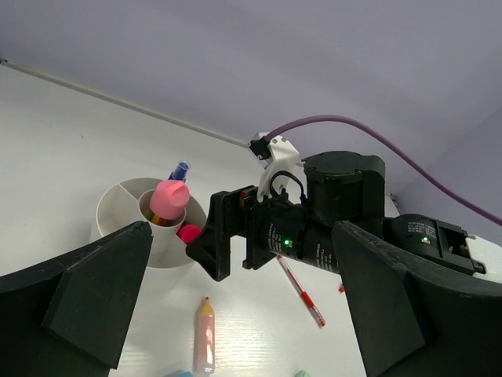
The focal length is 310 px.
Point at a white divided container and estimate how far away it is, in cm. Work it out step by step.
Pixel: (122, 206)
Edges: (112, 187), (188, 270)
Span in pixels = sqrt((188 - 112)^2 + (270 - 187)^2) = 113 px
True span ≈ 15.0 cm
Distance from the camera = focal length * true span / span in pixels = 310 * 15.0 / 113 = 41.2 cm
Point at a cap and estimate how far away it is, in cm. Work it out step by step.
Pixel: (169, 199)
Edges: (160, 217), (179, 180)
Span in pixels = sqrt((179 - 160)^2 + (217 - 180)^2) = 42 px
True span ≈ 4.9 cm
Distance from the camera = focal length * true span / span in pixels = 310 * 4.9 / 42 = 36.2 cm
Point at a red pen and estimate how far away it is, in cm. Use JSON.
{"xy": [303, 294], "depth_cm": 55.5}
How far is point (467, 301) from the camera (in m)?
0.057
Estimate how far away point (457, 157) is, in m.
0.928
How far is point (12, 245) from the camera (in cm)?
38.0
